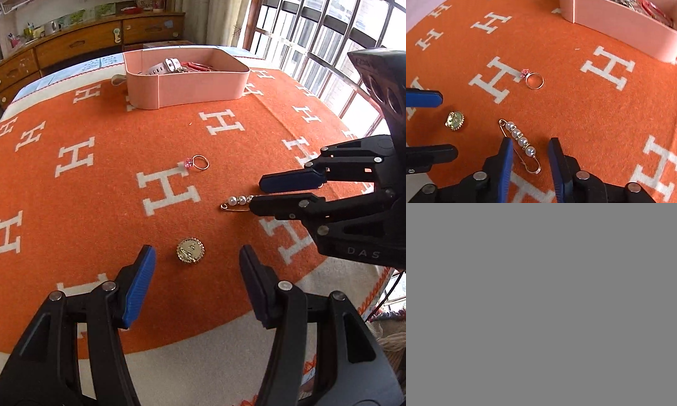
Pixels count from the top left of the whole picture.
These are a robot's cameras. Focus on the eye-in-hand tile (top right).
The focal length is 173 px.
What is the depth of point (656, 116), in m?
0.125
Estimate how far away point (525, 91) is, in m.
0.158
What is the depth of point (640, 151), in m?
0.114
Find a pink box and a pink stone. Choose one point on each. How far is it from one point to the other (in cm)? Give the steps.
Pink box: pixel (628, 27), depth ≈ 15.3 cm
Pink stone: pixel (534, 78), depth ≈ 16.4 cm
Gap across the image ≈ 11.9 cm
Depth gap = 16.4 - 15.3 = 1.1 cm
Straight-line distance = √(gap across the image² + depth gap²) = √(11.9² + 1.1²) = 12.0 cm
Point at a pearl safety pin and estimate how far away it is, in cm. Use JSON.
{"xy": [522, 144], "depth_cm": 12.9}
